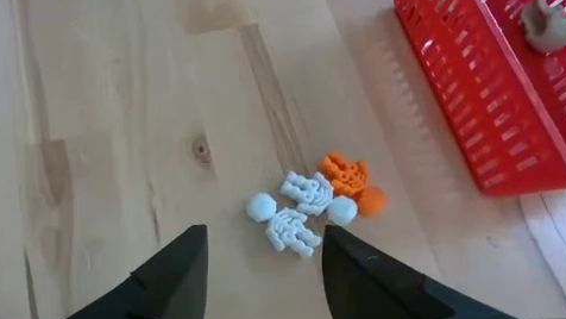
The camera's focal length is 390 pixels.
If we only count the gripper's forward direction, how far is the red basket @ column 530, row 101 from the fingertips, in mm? The red basket @ column 530, row 101: 50 millimeters.
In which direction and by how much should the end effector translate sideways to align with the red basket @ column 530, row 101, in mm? Probably 101 millimeters to the right.
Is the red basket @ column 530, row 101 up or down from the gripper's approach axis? Shift up.
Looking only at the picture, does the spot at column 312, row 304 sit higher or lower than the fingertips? In the picture, the spot at column 312, row 304 appears lower than the fingertips.
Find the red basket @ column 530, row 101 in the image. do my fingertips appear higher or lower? In the image, the fingertips appear lower than the red basket @ column 530, row 101.
